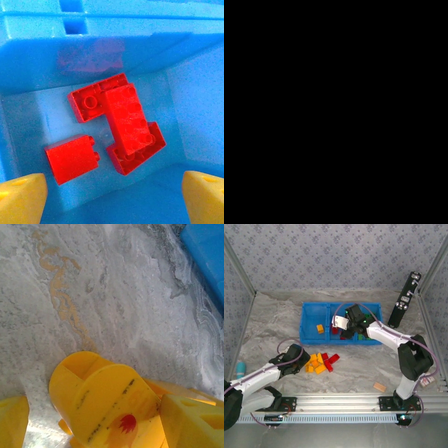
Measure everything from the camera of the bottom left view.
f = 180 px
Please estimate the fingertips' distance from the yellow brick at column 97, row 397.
2.3 cm
